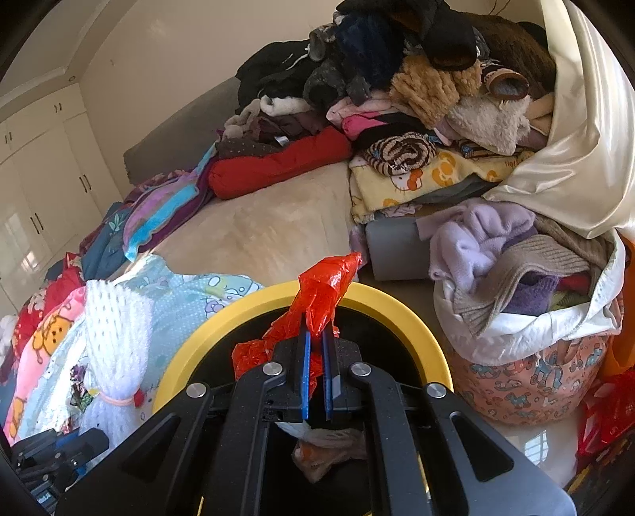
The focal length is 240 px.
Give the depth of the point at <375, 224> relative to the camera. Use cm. The camera is 74.6 centimetres from the point at <375, 224>.
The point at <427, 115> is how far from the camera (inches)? That's 20.3 inches.
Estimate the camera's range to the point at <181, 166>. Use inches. I'd estimate 59.6 inches.
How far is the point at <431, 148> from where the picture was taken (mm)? Approximately 593 millimetres.
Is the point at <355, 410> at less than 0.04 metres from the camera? No.
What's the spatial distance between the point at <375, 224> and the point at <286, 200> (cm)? About 30.3 centimetres.
